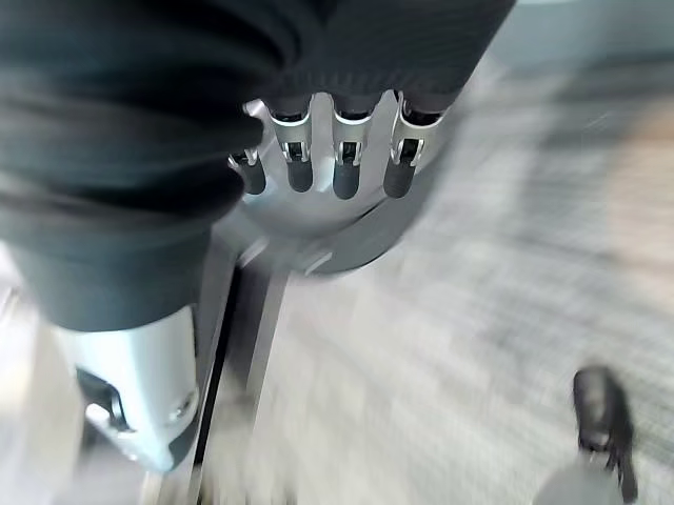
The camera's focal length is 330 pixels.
is point (616, 352) further away than 1 m from cam
Return a boolean. false
Estimate the camera's range to point (268, 439). approx. 1.208 m
Q: distance between point (442, 18) and point (449, 327)? approx. 0.721 m
